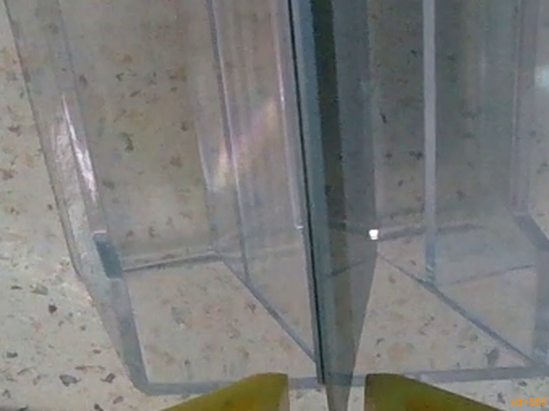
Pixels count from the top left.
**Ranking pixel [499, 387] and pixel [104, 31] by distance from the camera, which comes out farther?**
Pixel [499, 387].

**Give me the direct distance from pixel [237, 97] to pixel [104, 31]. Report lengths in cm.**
Roughly 3.0 cm.

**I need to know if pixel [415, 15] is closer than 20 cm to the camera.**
Yes.

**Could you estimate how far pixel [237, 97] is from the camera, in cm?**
Roughly 13.6 cm.

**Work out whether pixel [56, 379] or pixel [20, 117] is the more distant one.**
Pixel [56, 379].

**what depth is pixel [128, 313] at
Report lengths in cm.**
Roughly 15.6 cm.

